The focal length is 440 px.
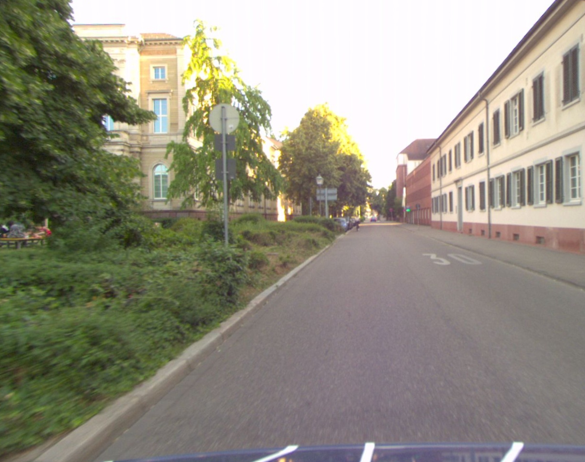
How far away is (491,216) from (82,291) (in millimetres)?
21590

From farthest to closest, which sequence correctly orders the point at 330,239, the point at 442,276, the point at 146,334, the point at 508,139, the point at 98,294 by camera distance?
the point at 330,239, the point at 508,139, the point at 442,276, the point at 98,294, the point at 146,334

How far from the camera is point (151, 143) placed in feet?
145

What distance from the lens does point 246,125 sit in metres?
35.1

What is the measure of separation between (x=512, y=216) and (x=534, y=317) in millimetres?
14544

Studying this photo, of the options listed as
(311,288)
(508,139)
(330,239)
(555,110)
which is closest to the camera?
(311,288)

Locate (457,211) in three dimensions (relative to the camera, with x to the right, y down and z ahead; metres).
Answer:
(12.96, -1.55, 32.24)

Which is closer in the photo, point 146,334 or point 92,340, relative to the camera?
point 92,340

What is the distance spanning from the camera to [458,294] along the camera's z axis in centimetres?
849

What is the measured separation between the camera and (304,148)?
4529cm

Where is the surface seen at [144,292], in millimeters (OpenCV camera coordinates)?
(-1882, 818, 6326)

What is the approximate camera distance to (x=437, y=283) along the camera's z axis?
10001mm

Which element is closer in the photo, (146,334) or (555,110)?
(146,334)

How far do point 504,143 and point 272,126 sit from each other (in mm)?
20973

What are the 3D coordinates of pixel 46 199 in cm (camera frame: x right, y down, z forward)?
(-410, -55, 848)

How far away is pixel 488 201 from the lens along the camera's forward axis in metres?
23.4

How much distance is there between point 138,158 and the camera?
144 feet

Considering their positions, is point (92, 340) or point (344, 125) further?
point (344, 125)

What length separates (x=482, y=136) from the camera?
24.4 m

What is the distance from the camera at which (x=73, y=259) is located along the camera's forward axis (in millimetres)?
7971

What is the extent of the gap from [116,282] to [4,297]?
119 centimetres

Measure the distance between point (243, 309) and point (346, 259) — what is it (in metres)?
9.22

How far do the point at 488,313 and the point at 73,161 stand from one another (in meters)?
8.46
